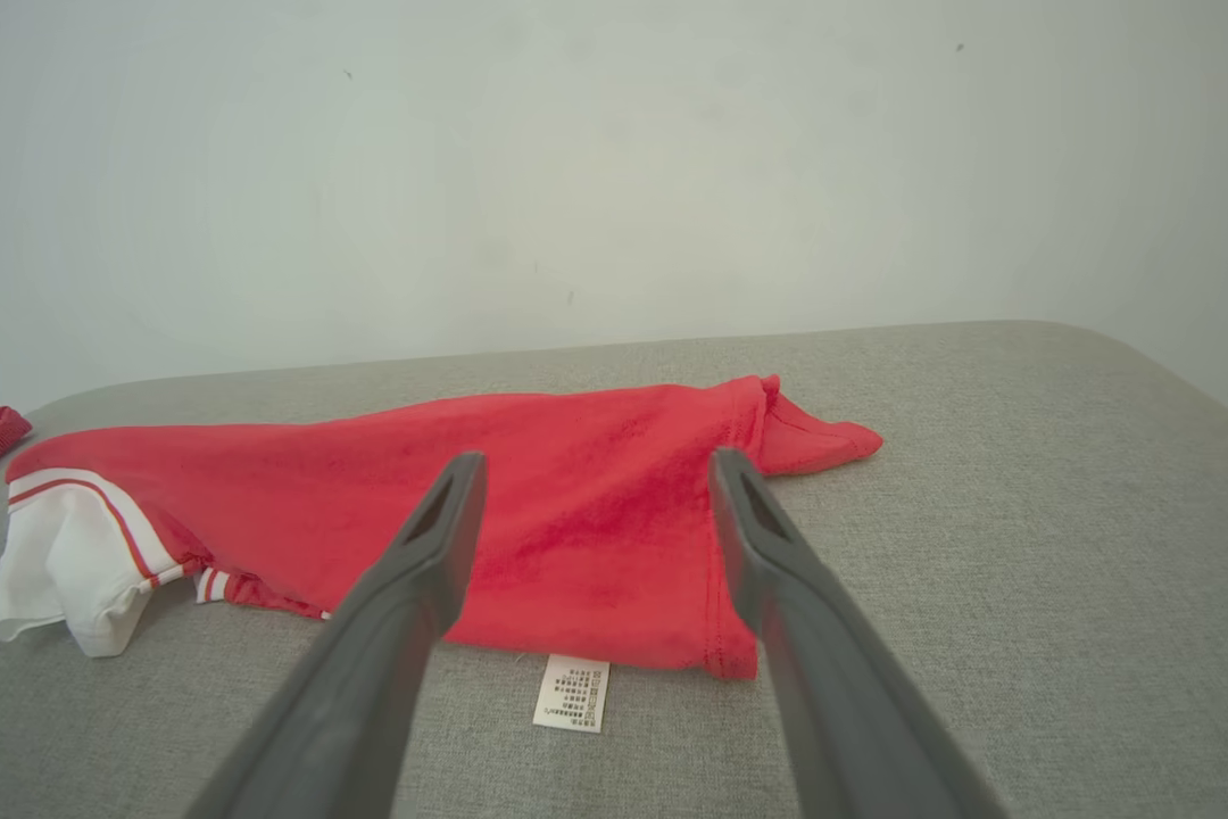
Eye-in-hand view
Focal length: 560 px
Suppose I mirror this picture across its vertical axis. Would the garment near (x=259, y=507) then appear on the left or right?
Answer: Right.
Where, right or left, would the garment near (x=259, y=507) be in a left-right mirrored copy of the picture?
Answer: Right.
